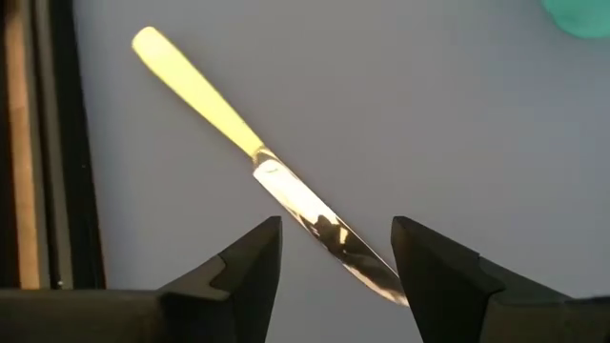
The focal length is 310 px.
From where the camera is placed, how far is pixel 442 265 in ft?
0.24

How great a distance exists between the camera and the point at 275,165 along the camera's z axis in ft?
0.56

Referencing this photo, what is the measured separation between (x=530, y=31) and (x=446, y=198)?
0.333 feet

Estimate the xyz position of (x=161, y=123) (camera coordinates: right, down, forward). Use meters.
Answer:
(-0.090, -0.031, 0.188)

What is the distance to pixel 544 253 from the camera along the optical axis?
0.475ft

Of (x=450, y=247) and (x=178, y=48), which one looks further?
(x=178, y=48)

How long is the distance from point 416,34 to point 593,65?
8.9 cm

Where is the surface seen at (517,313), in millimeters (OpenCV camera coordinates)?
(35, 23, 51)

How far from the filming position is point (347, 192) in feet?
0.54

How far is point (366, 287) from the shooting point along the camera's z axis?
154 millimetres

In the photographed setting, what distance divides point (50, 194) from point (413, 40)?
22.5 centimetres

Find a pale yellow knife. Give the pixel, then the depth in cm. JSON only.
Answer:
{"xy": [254, 148], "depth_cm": 17.2}

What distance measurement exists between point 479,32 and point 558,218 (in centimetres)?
10.4

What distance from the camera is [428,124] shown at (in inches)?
6.44

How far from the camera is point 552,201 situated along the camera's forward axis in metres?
0.15

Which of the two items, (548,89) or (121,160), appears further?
(121,160)

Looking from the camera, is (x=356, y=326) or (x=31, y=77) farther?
(x=31, y=77)

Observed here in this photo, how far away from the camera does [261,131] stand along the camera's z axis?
0.582 feet
